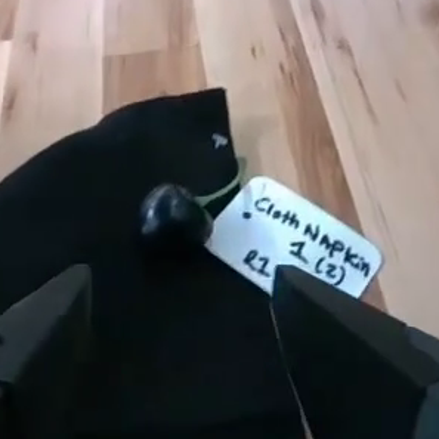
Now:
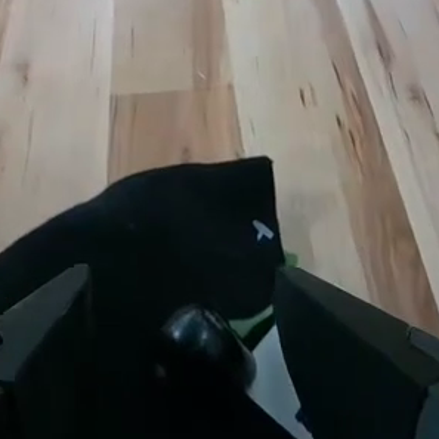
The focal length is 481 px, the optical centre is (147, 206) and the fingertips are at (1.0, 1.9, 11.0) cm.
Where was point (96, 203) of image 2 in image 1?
[93, 129]
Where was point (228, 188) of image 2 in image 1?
[193, 112]
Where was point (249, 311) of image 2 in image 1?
[209, 193]
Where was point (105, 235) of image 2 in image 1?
[100, 150]
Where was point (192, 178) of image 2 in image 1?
[167, 107]
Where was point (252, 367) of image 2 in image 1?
[210, 226]
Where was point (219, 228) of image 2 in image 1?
[186, 140]
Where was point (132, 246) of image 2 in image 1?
[121, 154]
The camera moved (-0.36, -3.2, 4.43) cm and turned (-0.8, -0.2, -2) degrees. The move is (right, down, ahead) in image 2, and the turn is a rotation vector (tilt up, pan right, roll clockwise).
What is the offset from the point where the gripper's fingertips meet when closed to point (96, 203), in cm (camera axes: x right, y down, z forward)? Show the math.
Match in image 1: (93, 129)
Lens distortion: small
Without the rotation = (93, 129) rotated by (0.8, 0.2, 2) degrees = (97, 120)
Disparity in y = 120 - 203 = -83 px
Pixels from centre = 120 - 206 = -86 px
Depth = (focal length * move down - pixels from centre * move ahead) / disparity = (481 * (-3.2) - (-86) * 4.43) / (-83) = (-1539.2 - (-380.98)) / (-83) = -1158.22 / (-83) = 14.0 cm
Right of the camera = (x - centre x) * depth / focal length = (96 - 147) * 14.0 / 481 = -1.5 cm
Down from the camera = (y - centre y) * depth / focal length = (203 - 206) * 14.0 / 481 = -0.1 cm
From the fingertips = (right, down, depth) - fingertips = (-1.5, -0.1, 14.0) - (1.0, 1.9, 11.0) = (-2.5, -2.0, 3.0) cm
Would the fingertips close on that exact spot? no
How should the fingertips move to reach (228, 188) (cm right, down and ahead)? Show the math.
Match in image 1: (193, 112)
Lens distortion: small
Without the rotation = (193, 112) rotated by (0.8, 0.2, 2) degrees = (198, 107)
Disparity in y = 107 - 188 = -81 px
Pixels from centre = 107 - 206 = -99 px
Depth = (focal length * move down - pixels from centre * move ahead) / disparity = (481 * (-3.2) - (-99) * 4.43) / (-81) = (-1539.2 - (-438.57)) / (-81) = -1100.63 / (-81) = 13.6 cm
Right of the camera = (x - centre x) * depth / focal length = (228 - 147) * 13.6 / 481 = 2.3 cm
Down from the camera = (y - centre y) * depth / focal length = (188 - 206) * 13.6 / 481 = -0.5 cm
From the fingertips = (right, down, depth) - fingertips = (2.3, -0.5, 13.6) - (1.0, 1.9, 11.0) = (1.3, -2.4, 2.6) cm
Would the fingertips close on that exact spot? no
